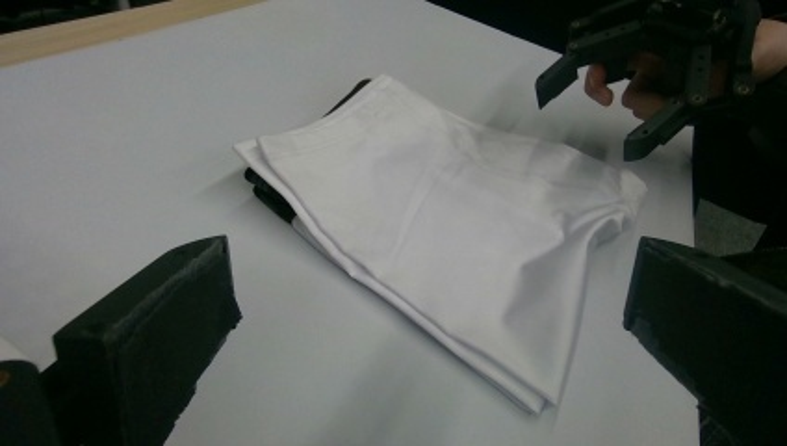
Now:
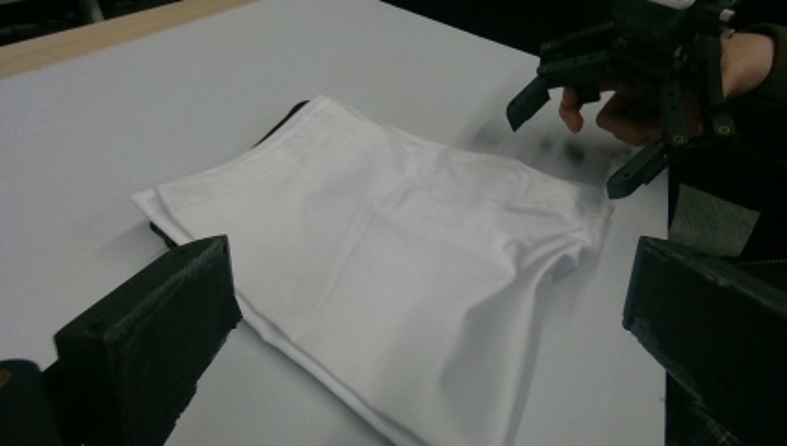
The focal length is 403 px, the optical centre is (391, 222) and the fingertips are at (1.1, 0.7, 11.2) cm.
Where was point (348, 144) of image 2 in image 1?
[409, 118]
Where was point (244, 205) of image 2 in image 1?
[325, 163]
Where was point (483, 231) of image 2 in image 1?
[532, 200]
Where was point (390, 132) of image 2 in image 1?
[443, 111]
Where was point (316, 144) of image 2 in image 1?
[382, 116]
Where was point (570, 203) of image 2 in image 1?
[609, 180]
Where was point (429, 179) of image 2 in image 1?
[481, 154]
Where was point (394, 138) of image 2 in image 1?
[447, 117]
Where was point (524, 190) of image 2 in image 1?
[567, 167]
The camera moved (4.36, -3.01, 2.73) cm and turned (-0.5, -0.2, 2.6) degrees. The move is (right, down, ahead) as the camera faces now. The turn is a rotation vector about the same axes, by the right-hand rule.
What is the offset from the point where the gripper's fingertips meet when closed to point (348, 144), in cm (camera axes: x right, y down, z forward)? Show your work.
Match in image 1: (409, 118)
Lens distortion: small
Corrected for the turn = (409, 118) rotated by (0.5, 0.2, -2.6) degrees = (406, 113)
Parallax in x = 406 - 348 = 58 px
Pixels from centre = 406 - 391 = 15 px
Depth = (focal length * move right - pixels from centre * move ahead) / parallax = (403 * 4.36 - 15 * 2.73) / 58 = (1757.08 - 40.95) / 58 = 1716.13 / 58 = 29.6 cm
Right of the camera = (x - centre x) * depth / focal length = (348 - 391) * 29.6 / 403 = -3.2 cm
Down from the camera = (y - centre y) * depth / focal length = (144 - 222) * 29.6 / 403 = -5.7 cm
Offset = (right, down, depth) - fingertips = (-3.2, -5.7, 29.6) - (1.1, 0.7, 11.2) = (-4.3, -6.4, 18.4) cm
Between the fingers? no
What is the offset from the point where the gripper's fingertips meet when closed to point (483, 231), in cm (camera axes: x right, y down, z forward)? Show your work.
Match in image 1: (532, 200)
Lens distortion: small
Corrected for the turn = (532, 200) rotated by (0.5, 0.2, -2.6) degrees = (532, 190)
Parallax in x = 532 - 483 = 49 px
Pixels from centre = 532 - 391 = 141 px
Depth = (focal length * move right - pixels from centre * move ahead) / parallax = (403 * 4.36 - 141 * 2.73) / 49 = (1757.08 - 384.93) / 49 = 1372.15 / 49 = 28.0 cm
Right of the camera = (x - centre x) * depth / focal length = (483 - 391) * 28.0 / 403 = 6.4 cm
Down from the camera = (y - centre y) * depth / focal length = (231 - 222) * 28.0 / 403 = 0.6 cm
Offset = (right, down, depth) - fingertips = (6.4, 0.6, 28.0) - (1.1, 0.7, 11.2) = (5.3, -0.1, 16.8) cm
Between the fingers? no
